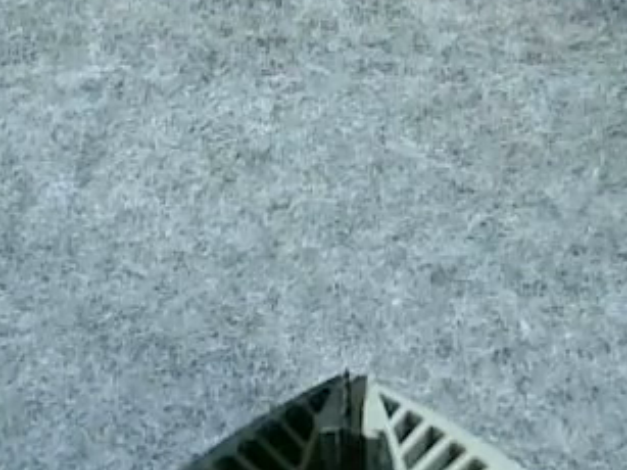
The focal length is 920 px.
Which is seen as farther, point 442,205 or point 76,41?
point 76,41

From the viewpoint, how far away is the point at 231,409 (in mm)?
162

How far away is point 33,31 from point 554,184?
0.114m

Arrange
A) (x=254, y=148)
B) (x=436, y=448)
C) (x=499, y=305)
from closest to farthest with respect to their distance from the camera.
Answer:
(x=436, y=448) < (x=499, y=305) < (x=254, y=148)

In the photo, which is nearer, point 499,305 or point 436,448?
point 436,448

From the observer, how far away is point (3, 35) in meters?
0.204

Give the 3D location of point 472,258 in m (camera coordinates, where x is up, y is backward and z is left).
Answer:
(-0.004, -0.163, -0.029)

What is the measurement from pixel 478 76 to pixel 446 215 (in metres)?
0.030

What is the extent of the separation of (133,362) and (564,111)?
0.092 m

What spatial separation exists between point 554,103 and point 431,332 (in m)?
0.050

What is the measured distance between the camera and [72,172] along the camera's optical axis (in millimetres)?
187

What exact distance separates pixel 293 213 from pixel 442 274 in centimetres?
3.1

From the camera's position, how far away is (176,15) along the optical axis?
0.645 ft

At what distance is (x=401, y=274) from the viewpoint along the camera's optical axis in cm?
16.5

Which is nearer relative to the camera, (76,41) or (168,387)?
(168,387)

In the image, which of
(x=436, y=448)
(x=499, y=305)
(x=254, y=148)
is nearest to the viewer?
(x=436, y=448)

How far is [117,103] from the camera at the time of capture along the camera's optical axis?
0.191 meters

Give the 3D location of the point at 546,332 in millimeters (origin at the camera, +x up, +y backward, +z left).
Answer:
(-17, -155, -40)

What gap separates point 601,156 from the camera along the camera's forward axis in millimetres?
166

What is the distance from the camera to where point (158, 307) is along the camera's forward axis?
172 mm

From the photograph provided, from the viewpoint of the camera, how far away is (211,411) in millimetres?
163

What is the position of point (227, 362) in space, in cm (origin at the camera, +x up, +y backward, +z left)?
(-2.3, -16.5, 1.5)
